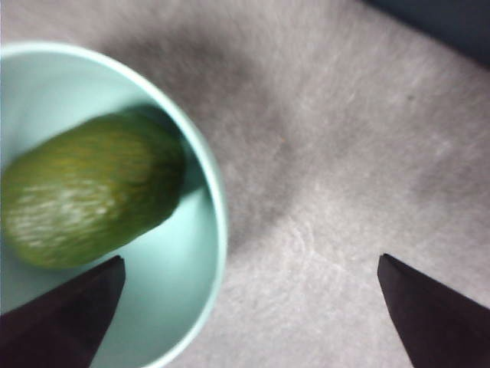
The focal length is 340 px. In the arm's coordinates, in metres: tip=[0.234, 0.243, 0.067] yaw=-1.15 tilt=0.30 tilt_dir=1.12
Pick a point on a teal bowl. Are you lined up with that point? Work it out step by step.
Teal bowl: pixel (216, 208)
Spot straight below the gripper: (270, 230)
Offset right in the image ~ -0.011 m
Offset up in the image ~ 0.022 m
Image right, in the arm's axes = (cos(yaw), sin(yaw)) = (cos(-1.15), sin(-1.15)) = (0.408, -0.913)
Image up, in the arm's axes = (-sin(yaw), cos(yaw)) = (0.913, 0.408)
Move = offset right * image right + offset up * image up = -0.011 * (0.408, -0.913) + 0.022 * (0.913, 0.408) = (0.016, 0.019) m
Goal = tip + move = (0.234, 0.243) + (0.016, 0.019) = (0.250, 0.262) m
Length of the move = sqrt(0.016**2 + 0.019**2) = 0.025 m
Lined up (within 0.02 m)? 0.025 >= 0.02, so no
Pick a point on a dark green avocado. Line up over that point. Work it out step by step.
Dark green avocado: pixel (92, 198)
Spot straight below the gripper: (270, 230)
Offset right in the image ~ -0.056 m
Offset up in the image ~ 0.023 m
Image right, in the arm's axes = (cos(yaw), sin(yaw)) = (cos(-1.15), sin(-1.15)) = (0.408, -0.913)
Image up, in the arm's axes = (-sin(yaw), cos(yaw)) = (0.913, 0.408)
Move = offset right * image right + offset up * image up = -0.056 * (0.408, -0.913) + 0.023 * (0.913, 0.408) = (-0.002, 0.061) m
Goal = tip + move = (0.234, 0.243) + (-0.002, 0.061) = (0.232, 0.304) m
Length of the move = sqrt((-0.002)**2 + 0.061**2) = 0.061 m
Lined up to begin with (within 0.02 m)? 0.061 >= 0.02, so no
